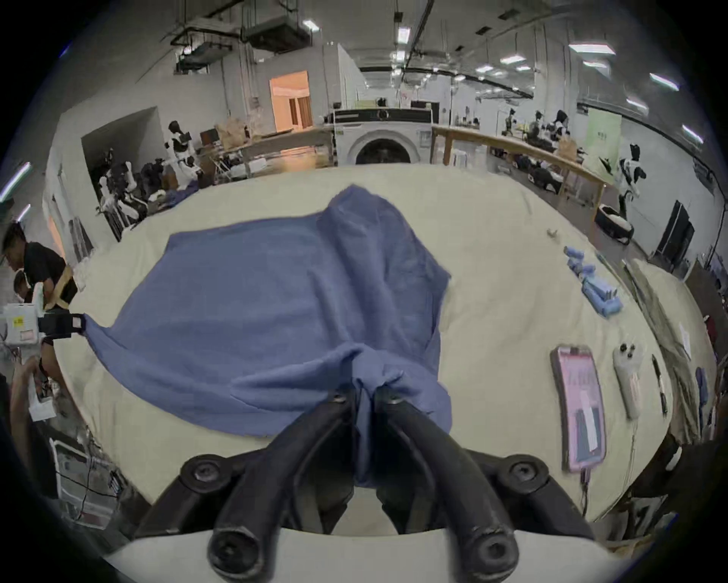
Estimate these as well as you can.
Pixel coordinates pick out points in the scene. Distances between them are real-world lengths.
Euclidean point 450,252–point 233,370: 14.4 inches.
d(point 397,129, point 193,172): 139.5 inches.
proximity winner point 233,370 vs point 450,252: Point 233,370.
point 193,172 depth: 98.4 inches.
depth at point 463,237: 15.1 inches.
